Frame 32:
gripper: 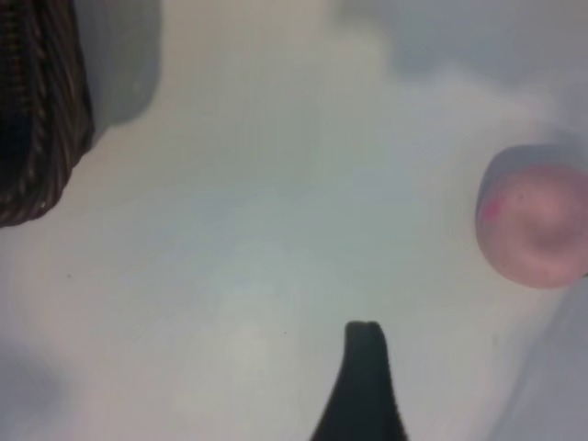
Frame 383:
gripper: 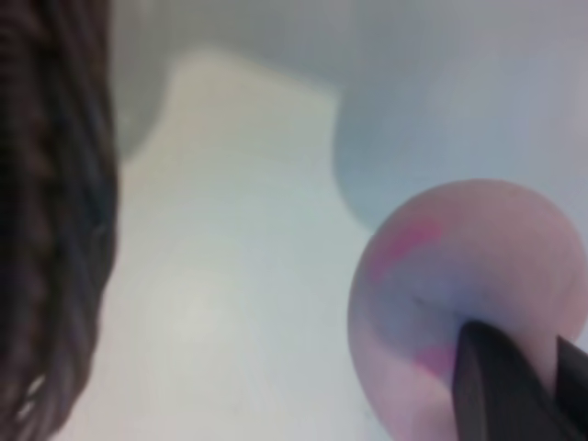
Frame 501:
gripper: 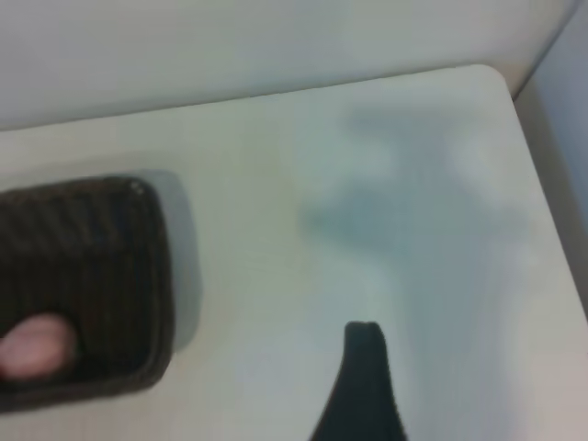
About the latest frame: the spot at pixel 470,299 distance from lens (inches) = 17.0
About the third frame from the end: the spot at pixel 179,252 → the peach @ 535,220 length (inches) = 6.4
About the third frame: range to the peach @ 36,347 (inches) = 17.6
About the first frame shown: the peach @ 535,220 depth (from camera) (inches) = 7.9
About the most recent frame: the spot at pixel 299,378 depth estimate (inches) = 16.0
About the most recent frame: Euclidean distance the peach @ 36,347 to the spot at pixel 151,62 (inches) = 11.8
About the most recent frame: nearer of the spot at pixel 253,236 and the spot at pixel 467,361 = spot at pixel 467,361
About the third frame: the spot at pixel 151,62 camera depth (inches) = 19.3
